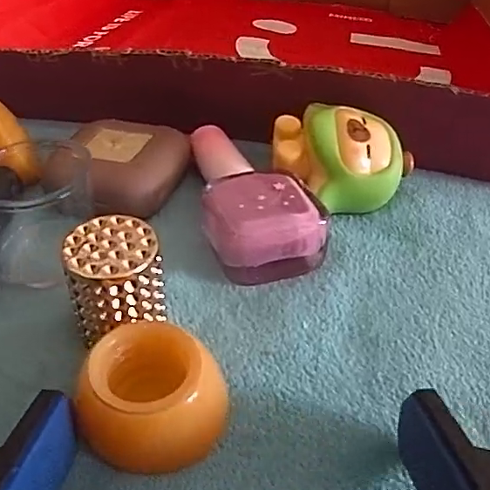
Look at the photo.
If this photo were flipped top-to-bottom, on which side of centre would the hard amber pot located at [149, 398] be: right or left?
A. left
B. right
A.
Of the two sideways gaps around the hard amber pot located at [149, 398], is the gap to the left border the smaller one?
A. yes
B. no
A.
